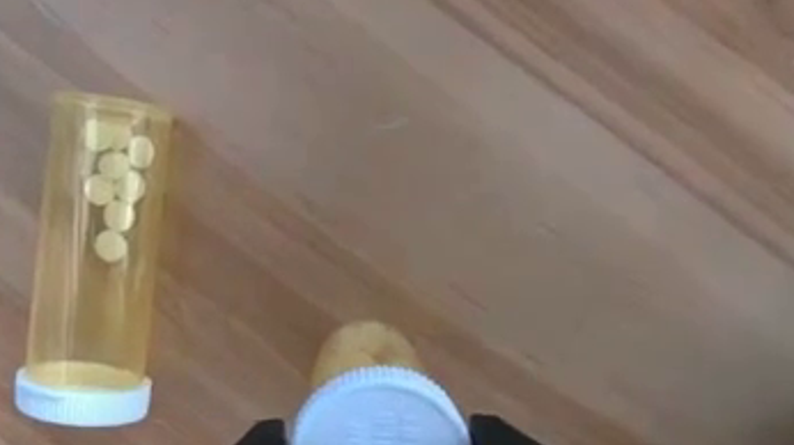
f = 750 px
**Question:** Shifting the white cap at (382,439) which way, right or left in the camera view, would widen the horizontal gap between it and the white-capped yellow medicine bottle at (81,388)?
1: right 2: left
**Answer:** 1: right

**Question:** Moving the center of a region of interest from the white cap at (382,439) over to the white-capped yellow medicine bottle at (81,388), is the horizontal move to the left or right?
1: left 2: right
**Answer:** 1: left

